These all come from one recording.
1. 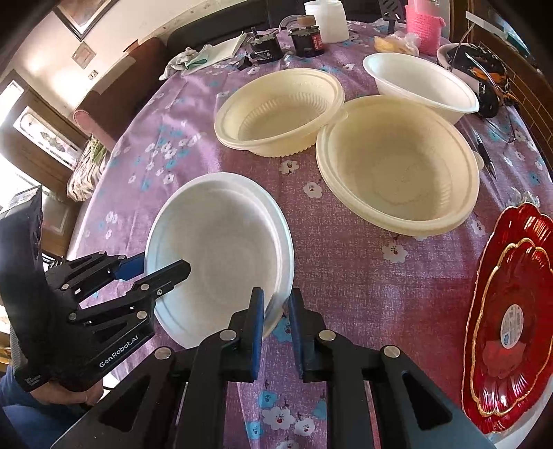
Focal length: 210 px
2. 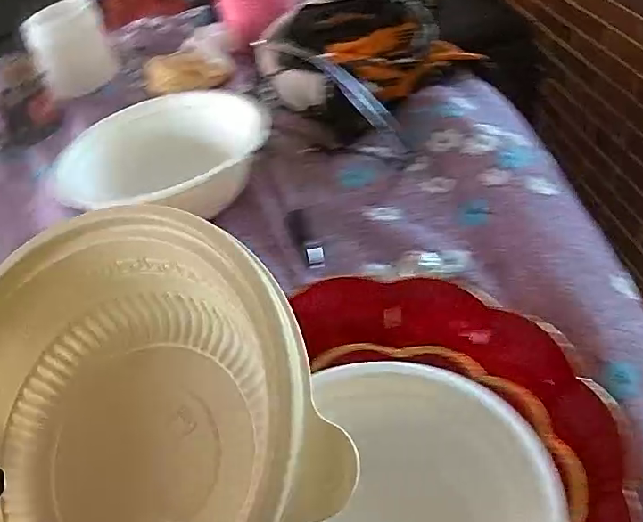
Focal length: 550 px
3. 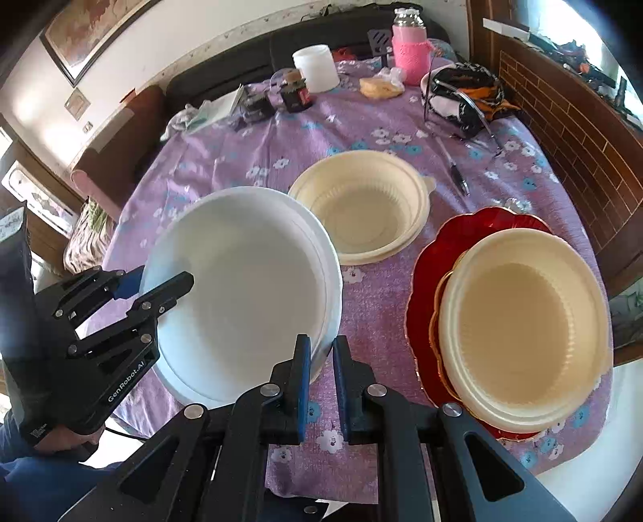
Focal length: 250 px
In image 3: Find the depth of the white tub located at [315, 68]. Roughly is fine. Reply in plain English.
It's about 39 centimetres away.
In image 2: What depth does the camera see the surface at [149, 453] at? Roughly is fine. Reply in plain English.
Somewhere near 16 centimetres.
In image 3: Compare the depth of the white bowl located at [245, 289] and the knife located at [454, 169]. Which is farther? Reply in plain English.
I think the knife.
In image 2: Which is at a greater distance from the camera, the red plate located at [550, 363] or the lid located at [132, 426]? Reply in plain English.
The red plate, it's more distant.
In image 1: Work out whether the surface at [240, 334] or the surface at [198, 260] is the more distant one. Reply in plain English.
The surface at [198, 260] is the farther one.
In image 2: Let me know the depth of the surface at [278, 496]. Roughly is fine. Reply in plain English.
That's 11 centimetres.
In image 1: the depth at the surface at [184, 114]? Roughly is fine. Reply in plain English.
Looks like 32 centimetres.
